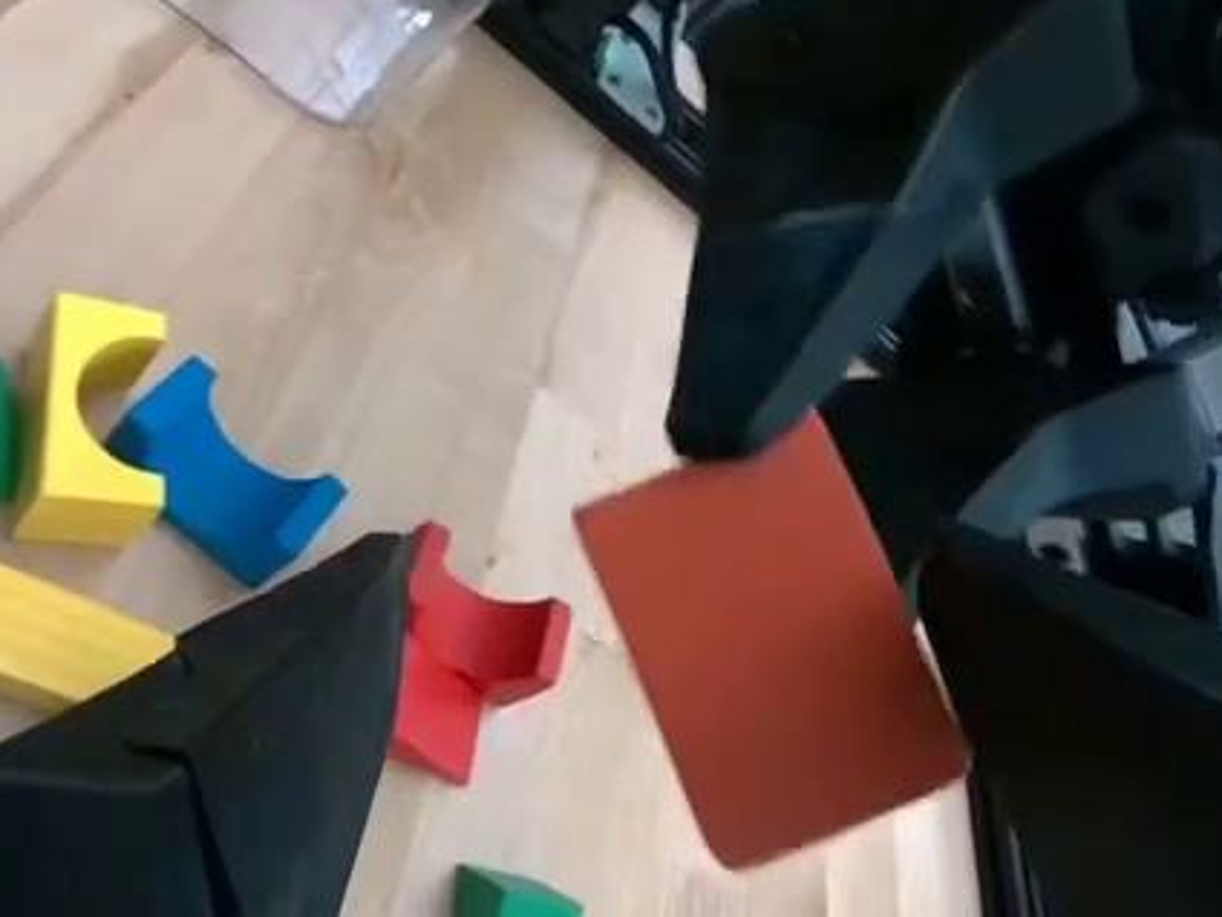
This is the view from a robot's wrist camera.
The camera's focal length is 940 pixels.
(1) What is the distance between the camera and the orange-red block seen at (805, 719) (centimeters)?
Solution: around 10.0cm
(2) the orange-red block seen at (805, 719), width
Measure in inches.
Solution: around 1.2in
